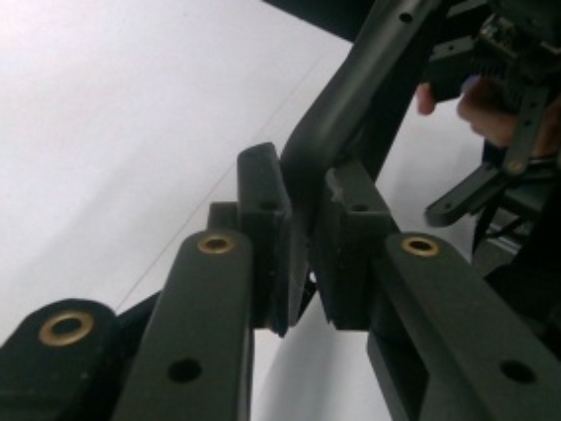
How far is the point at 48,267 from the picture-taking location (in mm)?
238

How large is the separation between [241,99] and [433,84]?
0.186 m

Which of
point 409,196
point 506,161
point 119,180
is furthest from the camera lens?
point 409,196

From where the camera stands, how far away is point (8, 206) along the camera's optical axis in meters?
0.256

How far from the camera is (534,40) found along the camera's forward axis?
226 millimetres

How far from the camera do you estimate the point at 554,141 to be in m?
0.229

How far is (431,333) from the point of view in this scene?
62mm

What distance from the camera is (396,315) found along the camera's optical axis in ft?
0.261

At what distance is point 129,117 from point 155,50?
4.11 inches

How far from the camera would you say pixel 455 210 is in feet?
0.717

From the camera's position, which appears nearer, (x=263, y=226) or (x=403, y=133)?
(x=263, y=226)

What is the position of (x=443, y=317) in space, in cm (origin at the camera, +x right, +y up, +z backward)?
(2.4, -1.6, -6.3)

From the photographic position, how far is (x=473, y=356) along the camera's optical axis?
5.6 centimetres

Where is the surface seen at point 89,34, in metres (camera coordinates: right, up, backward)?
(-0.177, 0.163, -0.392)

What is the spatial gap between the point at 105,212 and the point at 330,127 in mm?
209

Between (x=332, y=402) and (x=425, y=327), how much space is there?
195 mm

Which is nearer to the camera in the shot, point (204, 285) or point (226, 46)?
point (204, 285)

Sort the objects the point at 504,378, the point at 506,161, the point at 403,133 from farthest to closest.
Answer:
the point at 403,133 > the point at 506,161 > the point at 504,378

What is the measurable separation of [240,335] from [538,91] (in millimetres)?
228

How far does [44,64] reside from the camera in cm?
34.9

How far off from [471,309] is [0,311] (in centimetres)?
23.3

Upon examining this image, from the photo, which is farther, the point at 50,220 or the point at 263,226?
the point at 50,220

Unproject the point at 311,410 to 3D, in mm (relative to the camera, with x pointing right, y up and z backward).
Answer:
(17, -109, -231)
